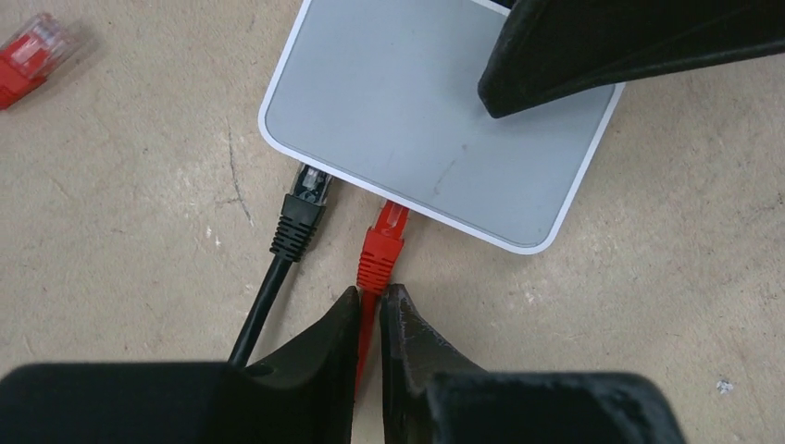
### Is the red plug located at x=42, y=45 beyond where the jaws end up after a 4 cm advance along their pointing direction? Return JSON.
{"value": true}

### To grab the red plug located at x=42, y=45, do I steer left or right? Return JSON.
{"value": "left"}

